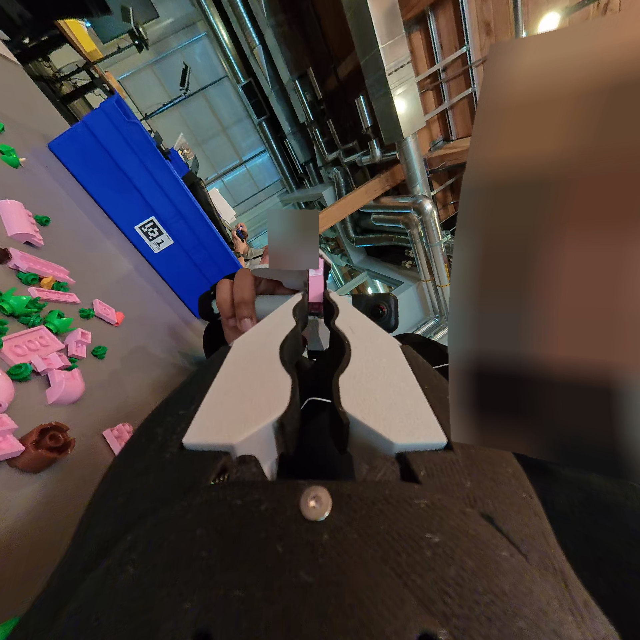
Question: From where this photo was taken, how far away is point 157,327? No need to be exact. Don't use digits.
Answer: twenty-eight centimetres

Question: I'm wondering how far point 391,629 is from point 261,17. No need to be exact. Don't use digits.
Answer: five hundred fifty centimetres

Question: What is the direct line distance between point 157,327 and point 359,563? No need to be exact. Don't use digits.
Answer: thirty centimetres

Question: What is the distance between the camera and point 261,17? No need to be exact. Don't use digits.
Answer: three hundred sixty-one centimetres

